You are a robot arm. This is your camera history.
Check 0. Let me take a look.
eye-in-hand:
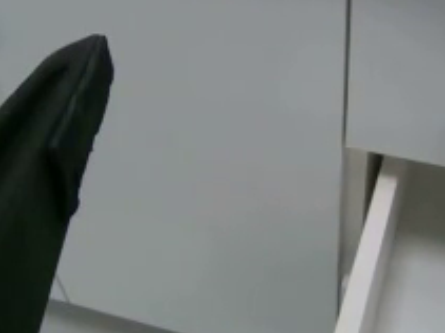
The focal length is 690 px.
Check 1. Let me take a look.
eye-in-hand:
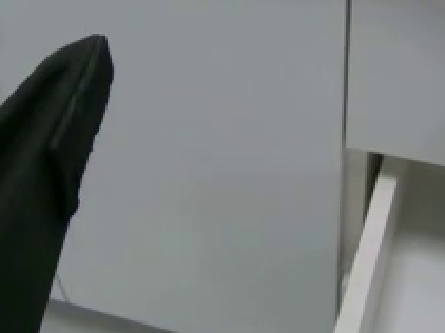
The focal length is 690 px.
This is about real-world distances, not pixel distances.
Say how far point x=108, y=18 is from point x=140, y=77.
6.2 centimetres.

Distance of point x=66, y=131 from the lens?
11.0 centimetres.

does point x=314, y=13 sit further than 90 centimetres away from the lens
No.

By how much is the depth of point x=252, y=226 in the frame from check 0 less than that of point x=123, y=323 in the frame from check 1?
31.8 centimetres.

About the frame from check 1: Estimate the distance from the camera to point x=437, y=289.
68.2 centimetres.

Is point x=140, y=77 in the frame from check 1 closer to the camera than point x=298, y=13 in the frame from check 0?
No.

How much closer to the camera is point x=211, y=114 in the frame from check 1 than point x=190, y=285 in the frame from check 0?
22.3 centimetres.

